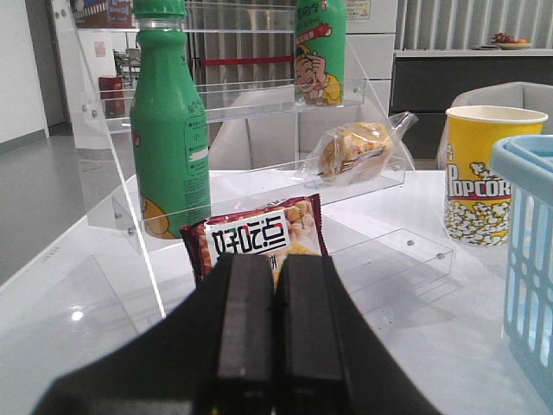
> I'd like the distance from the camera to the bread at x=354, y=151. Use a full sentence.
The z-distance from the camera to the bread at x=354, y=151 is 470 millimeters.
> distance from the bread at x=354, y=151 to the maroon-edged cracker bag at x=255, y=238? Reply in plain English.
Straight-line distance, the bread at x=354, y=151 to the maroon-edged cracker bag at x=255, y=238: 166 millimeters.
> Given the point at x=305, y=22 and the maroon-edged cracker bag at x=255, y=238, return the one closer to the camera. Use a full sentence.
For the point at x=305, y=22 versus the maroon-edged cracker bag at x=255, y=238, closer to the camera is the maroon-edged cracker bag at x=255, y=238.
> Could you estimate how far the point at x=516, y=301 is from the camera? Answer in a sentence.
The distance between the camera and the point at x=516, y=301 comes out to 372 millimeters.
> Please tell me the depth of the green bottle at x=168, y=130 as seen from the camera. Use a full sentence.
The green bottle at x=168, y=130 has a depth from the camera of 355 millimeters.
